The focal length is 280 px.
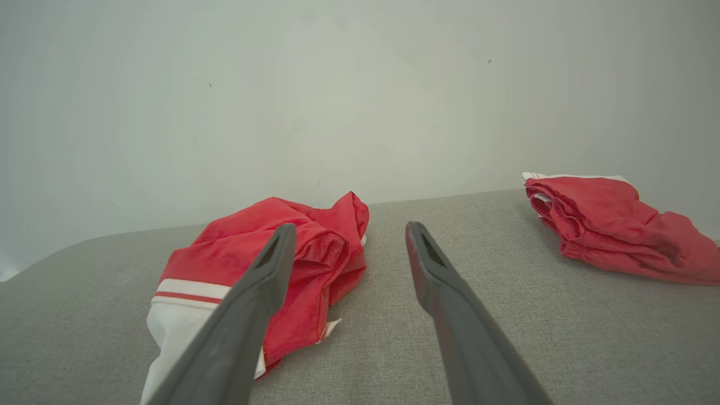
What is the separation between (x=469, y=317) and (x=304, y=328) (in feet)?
0.537

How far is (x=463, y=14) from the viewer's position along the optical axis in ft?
1.616

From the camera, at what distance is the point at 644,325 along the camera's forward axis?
0.665 ft

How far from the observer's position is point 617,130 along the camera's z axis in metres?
0.549

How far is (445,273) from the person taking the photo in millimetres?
82

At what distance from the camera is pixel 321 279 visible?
8.60 inches

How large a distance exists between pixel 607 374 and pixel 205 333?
250 millimetres

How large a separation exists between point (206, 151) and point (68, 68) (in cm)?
35.0

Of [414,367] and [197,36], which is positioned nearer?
[414,367]

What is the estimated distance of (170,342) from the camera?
0.631 ft

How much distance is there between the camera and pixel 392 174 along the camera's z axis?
626 millimetres

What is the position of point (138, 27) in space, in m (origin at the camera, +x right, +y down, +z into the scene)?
(-0.442, -0.351, 0.535)

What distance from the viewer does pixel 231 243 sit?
0.216m

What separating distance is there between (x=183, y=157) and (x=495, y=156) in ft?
2.325

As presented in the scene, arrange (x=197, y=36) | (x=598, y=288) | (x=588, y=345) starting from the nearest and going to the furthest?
1. (x=588, y=345)
2. (x=598, y=288)
3. (x=197, y=36)

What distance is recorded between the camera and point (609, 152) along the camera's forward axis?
1.863ft

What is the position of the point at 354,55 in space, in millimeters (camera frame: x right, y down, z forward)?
(-7, -283, 533)

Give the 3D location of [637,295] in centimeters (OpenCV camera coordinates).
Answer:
(24.3, 8.2, 22.7)

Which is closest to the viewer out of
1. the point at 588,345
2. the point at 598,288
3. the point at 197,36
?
the point at 588,345

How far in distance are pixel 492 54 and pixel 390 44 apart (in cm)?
19.5

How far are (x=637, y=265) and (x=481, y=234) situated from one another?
142mm

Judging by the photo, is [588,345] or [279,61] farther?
[279,61]

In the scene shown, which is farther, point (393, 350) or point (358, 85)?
point (358, 85)
